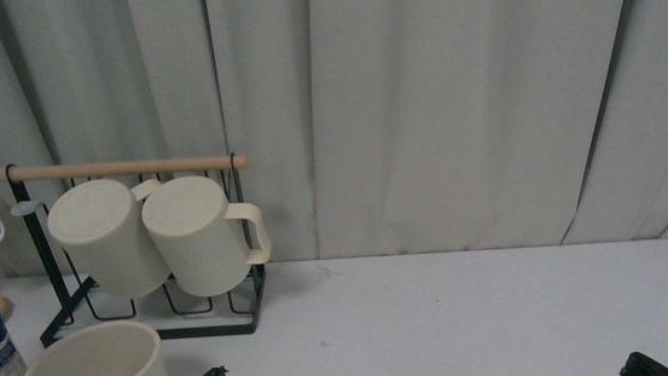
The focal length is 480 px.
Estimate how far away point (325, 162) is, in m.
0.560
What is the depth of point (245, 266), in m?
0.493
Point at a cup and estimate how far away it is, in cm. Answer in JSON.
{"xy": [189, 217], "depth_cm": 42.8}
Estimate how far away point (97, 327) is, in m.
0.393
